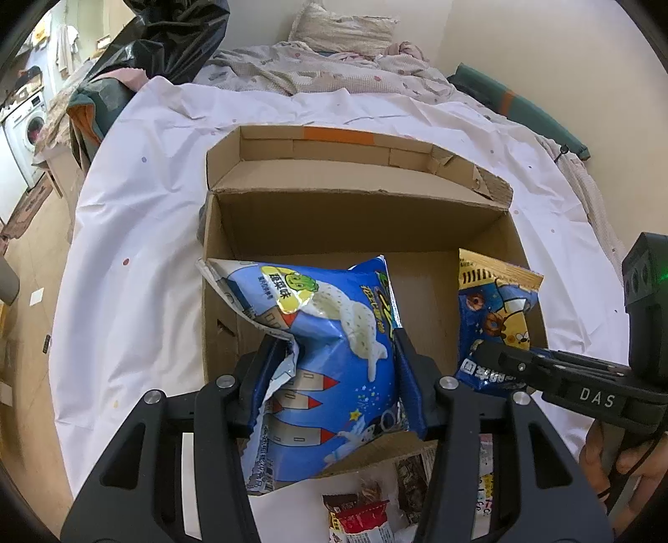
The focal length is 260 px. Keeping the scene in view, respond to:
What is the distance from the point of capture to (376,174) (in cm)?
24.7

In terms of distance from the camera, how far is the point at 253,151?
30.0 centimetres

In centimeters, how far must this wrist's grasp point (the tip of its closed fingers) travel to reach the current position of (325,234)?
12.1

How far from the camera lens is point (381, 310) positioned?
10.0cm

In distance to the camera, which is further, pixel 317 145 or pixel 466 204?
pixel 317 145

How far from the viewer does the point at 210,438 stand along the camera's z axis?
0.05 metres

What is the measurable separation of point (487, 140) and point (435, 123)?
15.8 cm

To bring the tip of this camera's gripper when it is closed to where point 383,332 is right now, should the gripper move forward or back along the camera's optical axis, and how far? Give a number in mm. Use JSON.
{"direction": "back", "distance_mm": 38}

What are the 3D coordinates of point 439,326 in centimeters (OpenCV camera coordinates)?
(11.7, 6.5, 26.7)

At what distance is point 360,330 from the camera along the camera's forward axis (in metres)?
0.08

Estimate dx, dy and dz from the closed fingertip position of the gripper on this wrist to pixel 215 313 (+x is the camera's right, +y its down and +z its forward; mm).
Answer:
(-76, -6, 18)

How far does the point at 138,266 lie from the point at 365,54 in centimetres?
149.7

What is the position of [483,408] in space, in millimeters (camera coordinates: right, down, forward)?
(47, 45, 64)

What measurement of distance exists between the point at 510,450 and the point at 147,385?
0.28 metres

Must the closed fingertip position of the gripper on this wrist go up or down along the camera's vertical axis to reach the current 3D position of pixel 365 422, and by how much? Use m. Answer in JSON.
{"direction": "down", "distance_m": 0.018}

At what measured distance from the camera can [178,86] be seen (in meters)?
0.34

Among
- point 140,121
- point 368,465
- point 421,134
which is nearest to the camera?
point 368,465

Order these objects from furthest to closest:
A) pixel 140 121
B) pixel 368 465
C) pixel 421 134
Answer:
pixel 421 134 → pixel 140 121 → pixel 368 465

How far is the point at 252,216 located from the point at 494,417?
191mm

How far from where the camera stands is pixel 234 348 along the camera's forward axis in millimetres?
192

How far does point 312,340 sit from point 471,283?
13.0 centimetres

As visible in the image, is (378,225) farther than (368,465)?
Yes

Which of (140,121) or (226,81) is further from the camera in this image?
(226,81)

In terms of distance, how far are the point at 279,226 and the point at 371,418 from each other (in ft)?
0.55

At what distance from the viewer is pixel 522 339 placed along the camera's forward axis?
0.13m

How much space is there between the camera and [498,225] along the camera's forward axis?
0.24 metres

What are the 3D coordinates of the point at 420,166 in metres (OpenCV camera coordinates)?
(0.131, -0.157, 0.363)
